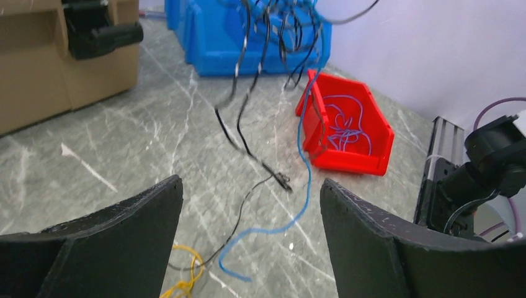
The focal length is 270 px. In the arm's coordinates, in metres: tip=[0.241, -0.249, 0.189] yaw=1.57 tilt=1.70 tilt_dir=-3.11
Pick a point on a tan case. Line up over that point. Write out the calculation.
Tan case: pixel (51, 83)
Going straight down, the gripper lands at: (211, 291)
Error right in the image ≈ -0.225 m
Error up in the image ≈ 0.180 m
Image right, in the arm's axes = (cos(yaw), sin(yaw)) = (cos(1.57), sin(1.57)) = (0.001, 1.000)
Image up, in the arm's axes = (-sin(yaw), cos(yaw)) = (-1.000, 0.001)
Move = error right × image right + error up × image up = -0.225 × (0.001, 1.000) + 0.180 × (-1.000, 0.001) = (-0.180, -0.225) m
Target = tip + move = (0.241, -0.249) + (-0.180, -0.225) = (0.061, -0.474) m
Length of the move = √((-0.180)² + (-0.225)²) = 0.288 m
Lined up before the move (within 0.02 m)? 0.288 ≥ 0.02, so no
